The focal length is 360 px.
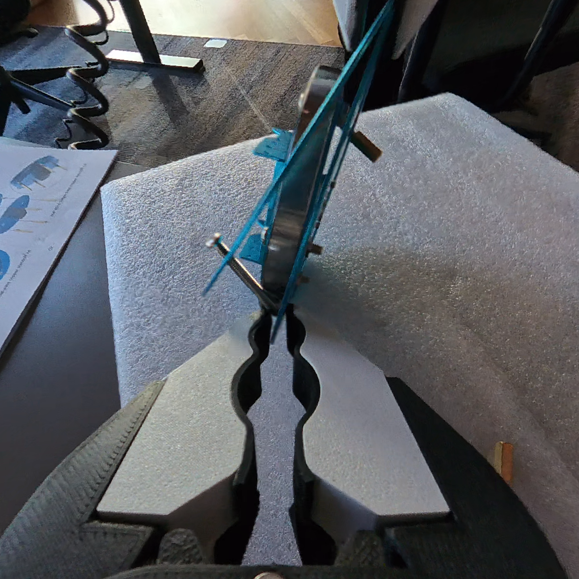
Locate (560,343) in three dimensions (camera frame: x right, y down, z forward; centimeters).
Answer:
(12.2, 2.6, 16.3)

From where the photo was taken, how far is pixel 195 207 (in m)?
0.252

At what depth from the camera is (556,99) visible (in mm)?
1434

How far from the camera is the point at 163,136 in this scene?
162.8 cm

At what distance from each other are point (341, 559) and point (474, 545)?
0.073 feet

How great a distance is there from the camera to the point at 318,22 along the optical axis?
2.033 m

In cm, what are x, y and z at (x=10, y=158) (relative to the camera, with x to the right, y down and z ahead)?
(-23.2, -10.4, 31.5)

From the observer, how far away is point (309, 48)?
189.2 cm

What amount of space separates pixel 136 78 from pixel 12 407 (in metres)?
2.155

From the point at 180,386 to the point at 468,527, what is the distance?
0.227ft

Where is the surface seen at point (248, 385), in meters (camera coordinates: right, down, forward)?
(-0.012, 0.028, 0.098)

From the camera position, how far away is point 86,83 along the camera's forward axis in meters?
0.432

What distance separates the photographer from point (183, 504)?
0.060 meters

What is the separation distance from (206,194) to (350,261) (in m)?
0.115

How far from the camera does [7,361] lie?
200mm

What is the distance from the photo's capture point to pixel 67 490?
0.204 ft
